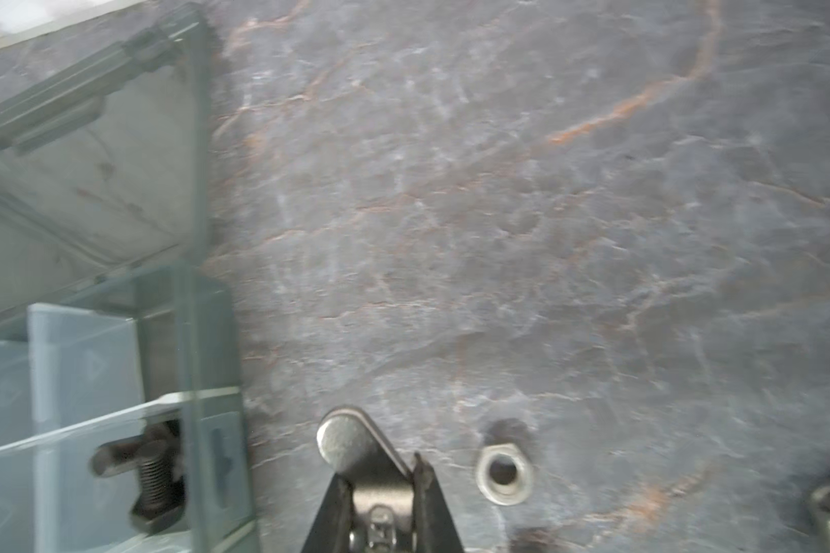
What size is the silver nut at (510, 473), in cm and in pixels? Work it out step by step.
Actual size ≈ 2.4 cm
Edge pixels: (476, 478), (532, 471)
Size in pixels = √((532 - 476)² + (478 - 471)²) = 56 px
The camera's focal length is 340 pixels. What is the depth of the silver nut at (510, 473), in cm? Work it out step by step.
Depth = focal length × actual size / size in pixels = 340 × 2.4 / 56 = 14.6 cm
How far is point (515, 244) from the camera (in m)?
0.180
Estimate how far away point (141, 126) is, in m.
0.260
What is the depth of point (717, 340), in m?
0.151
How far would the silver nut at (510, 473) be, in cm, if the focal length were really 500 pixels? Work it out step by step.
Depth = focal length × actual size / size in pixels = 500 × 2.4 / 56 = 21.4 cm
